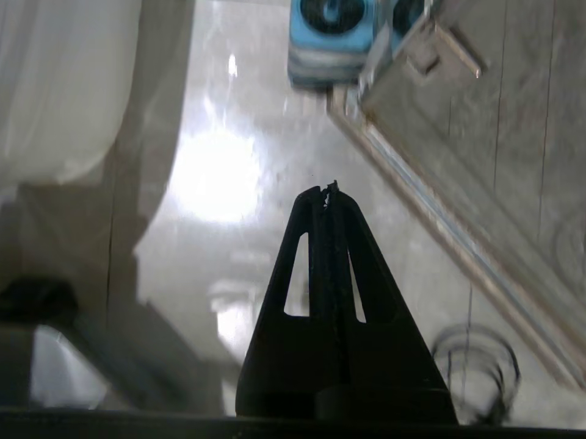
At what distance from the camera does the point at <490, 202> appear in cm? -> 58.6 centimetres
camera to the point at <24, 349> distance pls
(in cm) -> 37.2 centimetres
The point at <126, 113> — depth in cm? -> 58.4 centimetres
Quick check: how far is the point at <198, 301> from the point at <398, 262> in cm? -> 31.4 centimetres
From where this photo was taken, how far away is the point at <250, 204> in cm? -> 59.9 centimetres
